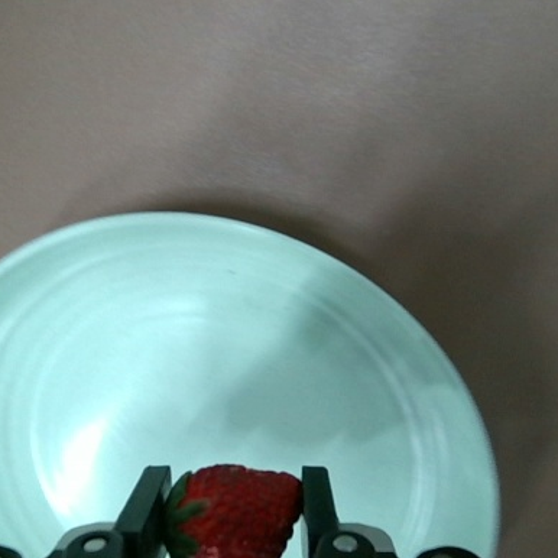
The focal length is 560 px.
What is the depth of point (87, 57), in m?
0.18
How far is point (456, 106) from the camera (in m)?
0.17
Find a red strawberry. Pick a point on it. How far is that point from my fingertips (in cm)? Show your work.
Where the fingertips would meet: at (233, 498), depth: about 16.4 cm
Red strawberry: at (230, 515), depth: about 13.3 cm
Forward = object depth - fingertip depth = 13.3 - 16.4 = -3.1 cm
Right of the fingertips: about 0.1 cm
Down from the fingertips: about -0.8 cm
Straight-line distance = sqrt(forward^2 + right^2 + down^2) = sqrt((-3.1)^2 + 0.1^2 + (-0.8)^2) = 3.2 cm
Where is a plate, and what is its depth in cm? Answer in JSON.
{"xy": [188, 341], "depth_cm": 19.0}
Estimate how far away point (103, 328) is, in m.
0.19
